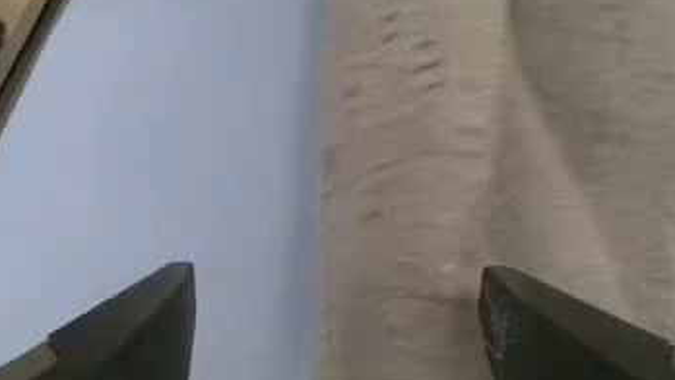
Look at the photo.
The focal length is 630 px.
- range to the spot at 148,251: 197 millimeters
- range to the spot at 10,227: 204 millimeters
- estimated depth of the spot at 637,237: 182 millimeters
